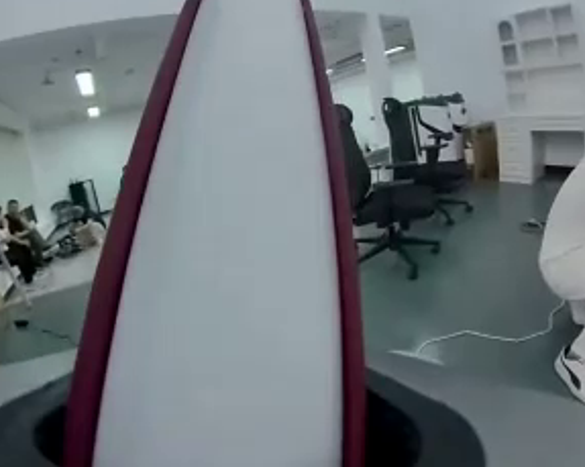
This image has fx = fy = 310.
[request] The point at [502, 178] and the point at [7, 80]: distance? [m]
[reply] 6.76
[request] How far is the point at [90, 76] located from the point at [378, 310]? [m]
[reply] 4.10
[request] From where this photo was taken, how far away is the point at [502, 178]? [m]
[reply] 3.56
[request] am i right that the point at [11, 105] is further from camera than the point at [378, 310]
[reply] Yes
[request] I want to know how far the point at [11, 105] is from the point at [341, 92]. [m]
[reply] 8.16
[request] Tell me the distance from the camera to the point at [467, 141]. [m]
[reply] 3.64
